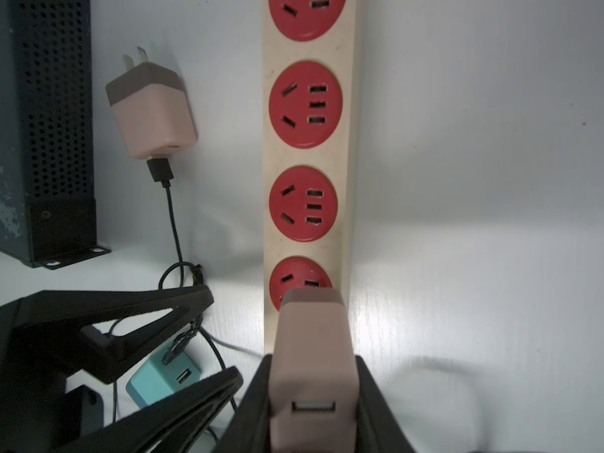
The surface at (173, 230) is how far from the camera? [inches]
about 7.5 inches
is the surface at (307, 74) further away than 7.6 inches from cam
(Y/N)
N
What distance separates the surface at (208, 389) from the camera? [inches]
about 4.5 inches
I want to know how far the surface at (173, 230) is from the surface at (262, 436). [inches]
about 6.1 inches
